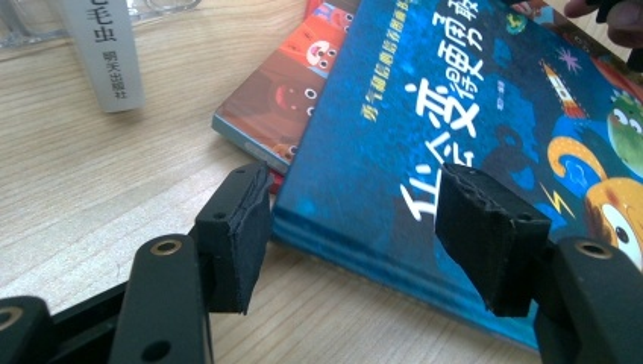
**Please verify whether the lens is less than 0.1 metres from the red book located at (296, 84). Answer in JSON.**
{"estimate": false}

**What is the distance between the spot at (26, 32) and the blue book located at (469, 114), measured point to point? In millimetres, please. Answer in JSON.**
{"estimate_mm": 201}

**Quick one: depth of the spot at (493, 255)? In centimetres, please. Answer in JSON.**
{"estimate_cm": 7.4}

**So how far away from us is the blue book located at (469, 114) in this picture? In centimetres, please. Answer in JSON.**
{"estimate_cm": 16.4}

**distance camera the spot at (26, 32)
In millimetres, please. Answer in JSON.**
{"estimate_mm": 137}

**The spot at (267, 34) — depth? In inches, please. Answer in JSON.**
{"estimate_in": 7.1}

